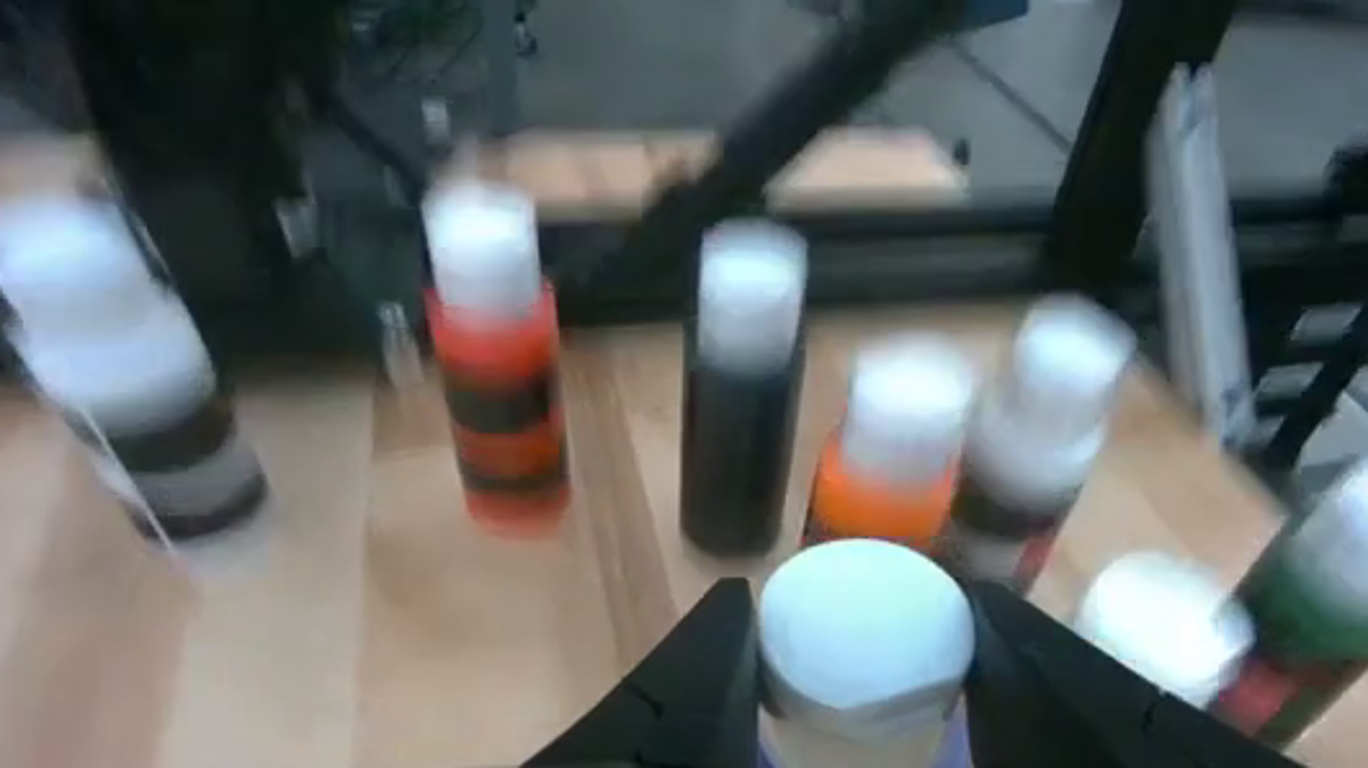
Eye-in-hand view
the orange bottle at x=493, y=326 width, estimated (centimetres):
3.1
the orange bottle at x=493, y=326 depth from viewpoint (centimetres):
21.5
